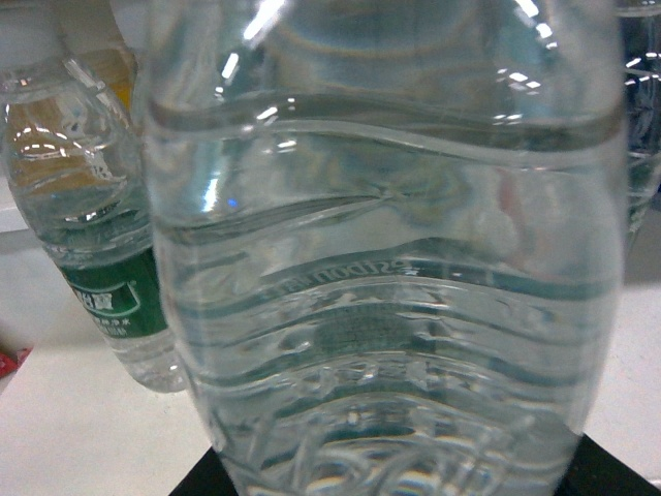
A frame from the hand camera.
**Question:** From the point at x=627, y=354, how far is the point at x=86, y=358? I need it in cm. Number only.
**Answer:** 38

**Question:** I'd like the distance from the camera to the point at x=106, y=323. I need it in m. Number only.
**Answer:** 0.23

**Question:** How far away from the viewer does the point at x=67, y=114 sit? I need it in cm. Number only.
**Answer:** 18

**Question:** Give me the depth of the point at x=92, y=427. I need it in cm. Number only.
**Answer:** 27

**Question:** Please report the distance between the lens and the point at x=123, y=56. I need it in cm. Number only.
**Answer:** 23

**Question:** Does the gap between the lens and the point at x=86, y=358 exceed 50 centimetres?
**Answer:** no

